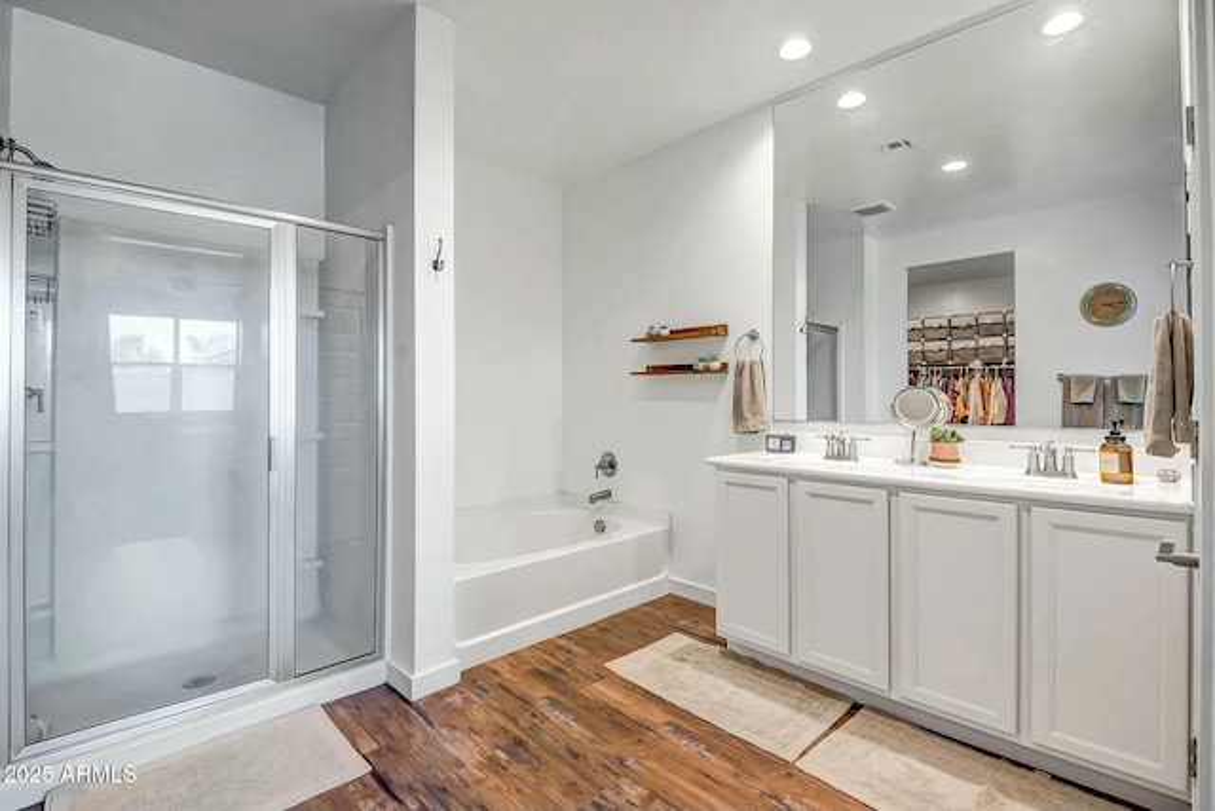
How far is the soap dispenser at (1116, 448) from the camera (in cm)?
183.7
